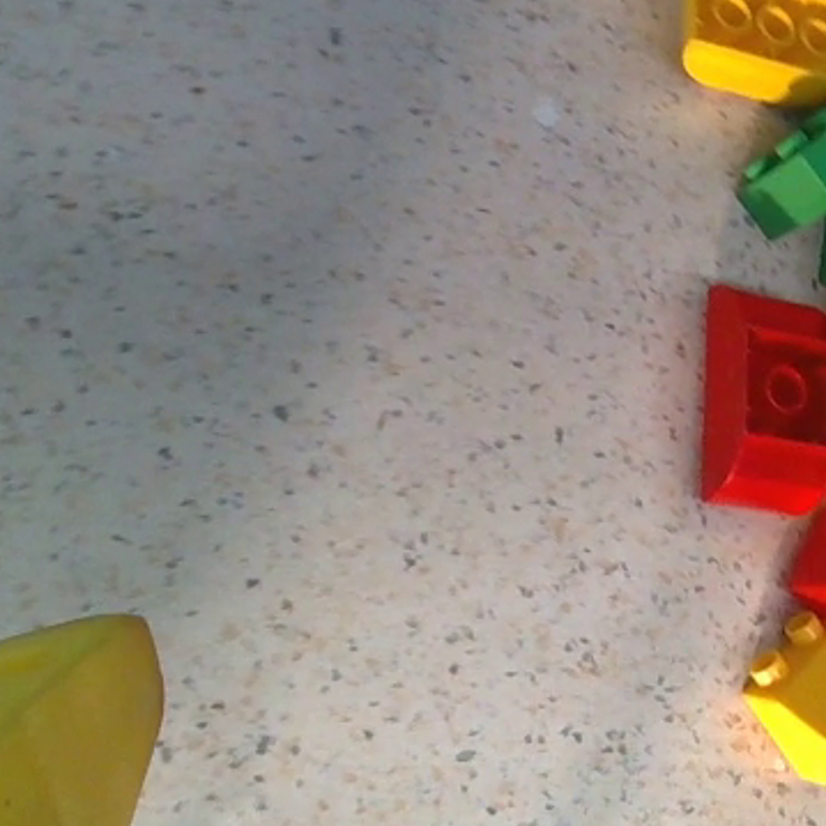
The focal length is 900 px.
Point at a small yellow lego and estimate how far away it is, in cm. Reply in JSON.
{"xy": [813, 686], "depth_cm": 22.9}
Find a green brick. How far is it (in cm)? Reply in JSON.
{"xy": [817, 169], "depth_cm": 25.4}
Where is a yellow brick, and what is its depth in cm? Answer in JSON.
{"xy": [767, 40], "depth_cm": 27.3}
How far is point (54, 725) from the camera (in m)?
0.074
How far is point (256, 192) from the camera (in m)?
0.227
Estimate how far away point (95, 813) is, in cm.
8.1
